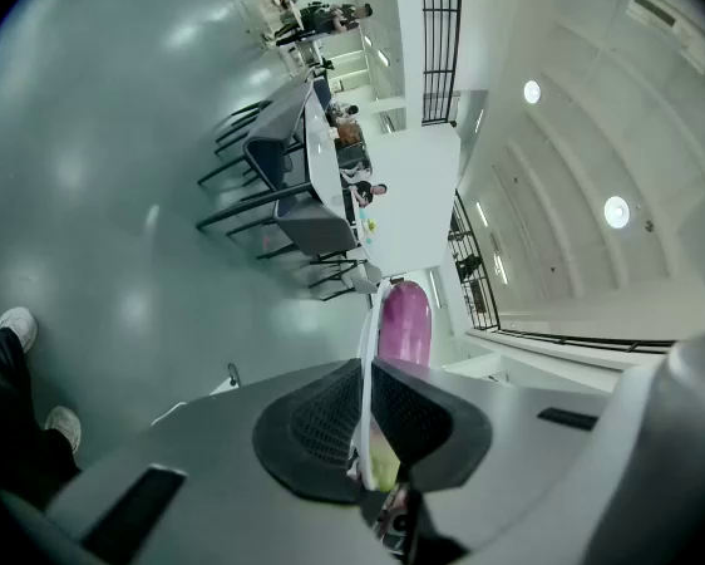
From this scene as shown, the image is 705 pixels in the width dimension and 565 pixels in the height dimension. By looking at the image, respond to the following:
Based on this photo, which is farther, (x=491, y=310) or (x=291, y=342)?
(x=491, y=310)

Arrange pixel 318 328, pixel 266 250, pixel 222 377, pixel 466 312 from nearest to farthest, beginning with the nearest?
pixel 222 377 → pixel 266 250 → pixel 318 328 → pixel 466 312

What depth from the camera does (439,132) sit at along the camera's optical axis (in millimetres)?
4098

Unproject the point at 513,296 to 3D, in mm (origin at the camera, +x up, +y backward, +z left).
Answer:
(-702, -6275, -6506)

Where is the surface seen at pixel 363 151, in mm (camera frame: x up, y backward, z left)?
(2945, -3704, -215)

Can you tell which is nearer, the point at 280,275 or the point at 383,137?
the point at 280,275

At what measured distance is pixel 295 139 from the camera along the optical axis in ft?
5.176

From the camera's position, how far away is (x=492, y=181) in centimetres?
594.8

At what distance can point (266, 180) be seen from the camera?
99.0cm

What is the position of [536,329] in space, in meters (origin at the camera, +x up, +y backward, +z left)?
(-1.569, -4.343, -5.577)

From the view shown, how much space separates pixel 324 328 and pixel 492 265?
774.6cm

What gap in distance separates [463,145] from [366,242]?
22.022ft

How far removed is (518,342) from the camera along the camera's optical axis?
228.6 centimetres

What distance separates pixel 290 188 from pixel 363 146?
394.6 centimetres

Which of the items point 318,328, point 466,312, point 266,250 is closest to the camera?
point 266,250

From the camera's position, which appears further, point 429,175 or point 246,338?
point 429,175

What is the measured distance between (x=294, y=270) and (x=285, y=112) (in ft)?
5.107

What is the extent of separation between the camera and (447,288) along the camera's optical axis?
15.804 feet

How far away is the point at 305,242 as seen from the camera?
1.208m

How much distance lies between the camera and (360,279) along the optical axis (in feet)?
7.236

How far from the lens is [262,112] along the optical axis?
80.7 centimetres

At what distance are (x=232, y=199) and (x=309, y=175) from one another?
80.3 centimetres

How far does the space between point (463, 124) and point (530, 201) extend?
3.575m
